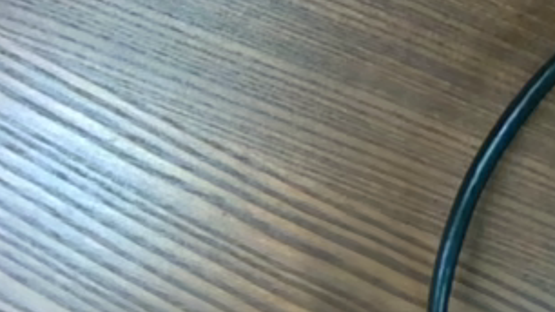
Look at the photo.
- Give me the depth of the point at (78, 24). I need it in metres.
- Somewhere near 0.172 metres.
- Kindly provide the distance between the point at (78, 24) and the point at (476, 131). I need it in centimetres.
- Approximately 11.4 centimetres.
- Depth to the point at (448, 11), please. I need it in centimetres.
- Around 14.7 centimetres.
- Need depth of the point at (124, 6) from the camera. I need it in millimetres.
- About 167 millimetres.
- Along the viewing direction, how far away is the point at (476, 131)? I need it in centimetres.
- The point at (476, 131) sits about 15.6 centimetres away.
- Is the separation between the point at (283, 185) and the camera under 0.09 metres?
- no
